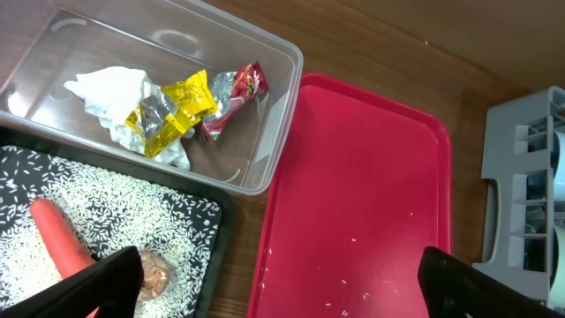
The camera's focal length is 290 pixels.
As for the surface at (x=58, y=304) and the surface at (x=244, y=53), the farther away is the surface at (x=244, y=53).
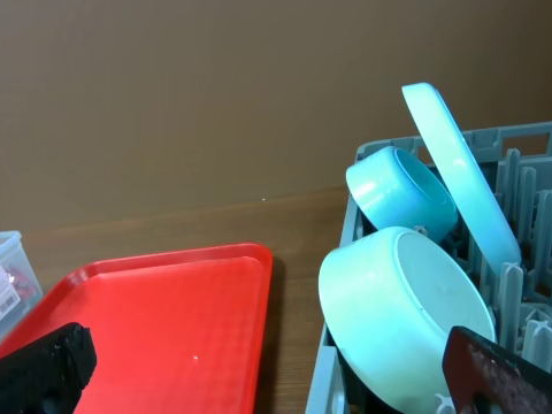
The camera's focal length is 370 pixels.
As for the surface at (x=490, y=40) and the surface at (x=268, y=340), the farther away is the surface at (x=490, y=40).
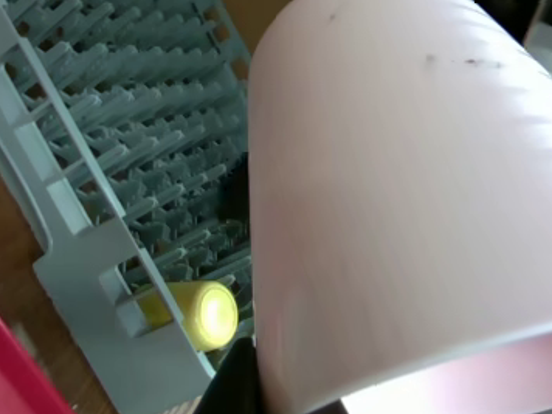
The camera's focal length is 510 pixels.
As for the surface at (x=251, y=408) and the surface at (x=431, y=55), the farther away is the surface at (x=431, y=55).
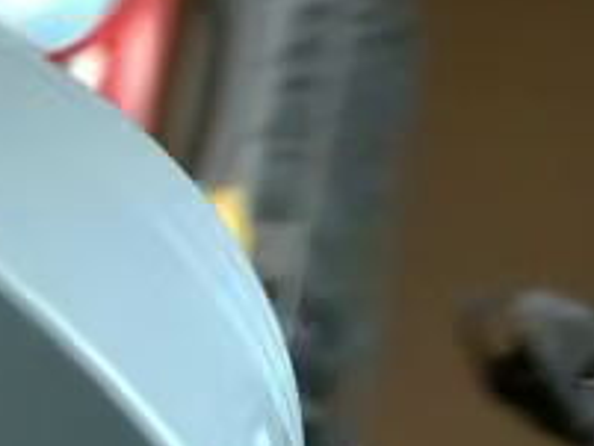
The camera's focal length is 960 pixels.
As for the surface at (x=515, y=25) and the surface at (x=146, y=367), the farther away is the surface at (x=515, y=25).
